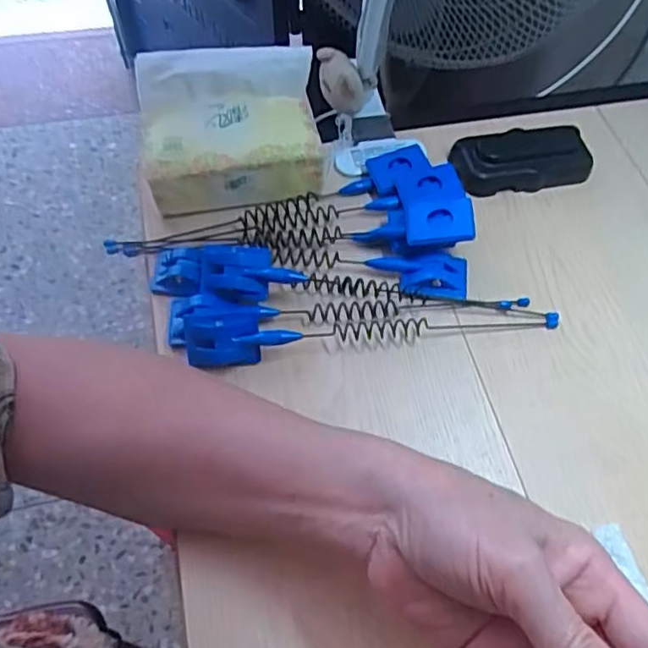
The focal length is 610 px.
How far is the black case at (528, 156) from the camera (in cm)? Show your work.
Opposite edges: (454, 167), (590, 154)
Actual size ≈ 10.8 cm
Size in the image = √((590 − 454)² + (167 − 154)²) = 137 px
Distance from the camera = focal length × actual size ÷ size in the image = 610 × 10.8 ÷ 137 = 48.1 cm
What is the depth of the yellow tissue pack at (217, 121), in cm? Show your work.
Opposite edges: (142, 149), (323, 149)
Actual size ≈ 12.9 cm
Size in the image = 323 − 142 = 181 px
Distance from the camera = focal length × actual size ÷ size in the image = 610 × 12.9 ÷ 181 = 43.5 cm
